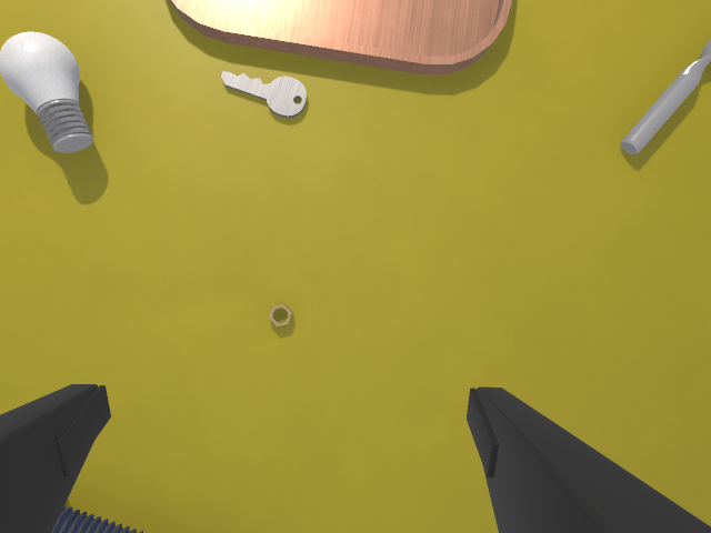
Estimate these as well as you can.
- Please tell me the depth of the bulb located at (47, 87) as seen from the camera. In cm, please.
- 20.3 centimetres
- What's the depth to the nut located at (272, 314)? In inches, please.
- 8.9 inches
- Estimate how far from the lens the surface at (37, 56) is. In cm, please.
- 20.0 centimetres
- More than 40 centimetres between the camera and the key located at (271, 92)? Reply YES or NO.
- NO
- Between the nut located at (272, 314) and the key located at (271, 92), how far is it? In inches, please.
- 4.1 inches
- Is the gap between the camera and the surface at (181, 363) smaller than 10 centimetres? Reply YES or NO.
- NO
